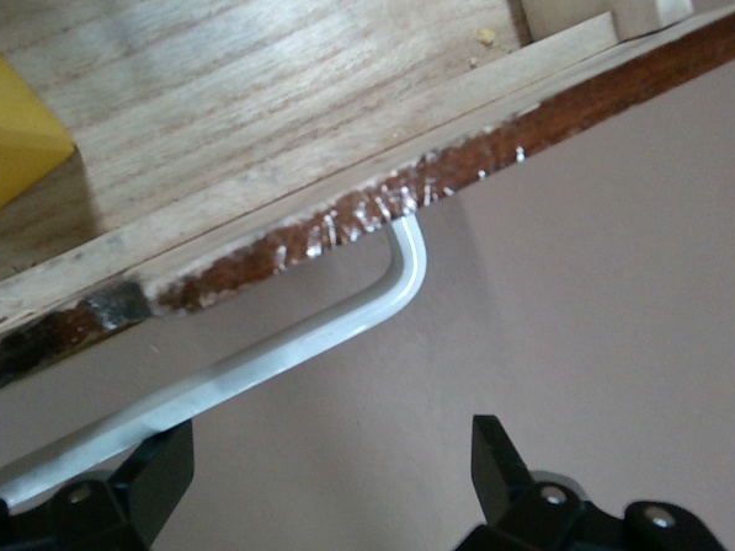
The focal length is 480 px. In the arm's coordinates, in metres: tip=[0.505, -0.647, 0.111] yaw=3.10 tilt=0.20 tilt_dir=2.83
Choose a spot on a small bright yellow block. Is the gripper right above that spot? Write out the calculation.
Small bright yellow block: pixel (16, 142)
Where the gripper would land: (304, 340)
Error right in the image ~ -0.091 m
Error up in the image ~ 0.102 m
Image right, in the arm's axes = (cos(yaw), sin(yaw)) = (cos(3.10), sin(3.10)) = (-0.999, 0.042)
Image up, in the arm's axes = (-sin(yaw), cos(yaw)) = (-0.042, -0.999)
Move = error right * image right + error up * image up = -0.091 * (-0.999, 0.042) + 0.102 * (-0.042, -0.999) = (0.087, -0.106) m
New position = tip + move = (0.505, -0.647) + (0.087, -0.106) = (0.592, -0.753) m
Distance to move = sqrt(0.087**2 + (-0.106)**2) = 0.137 m
Lined up (within 0.02 m)? 0.137 >= 0.02, so no
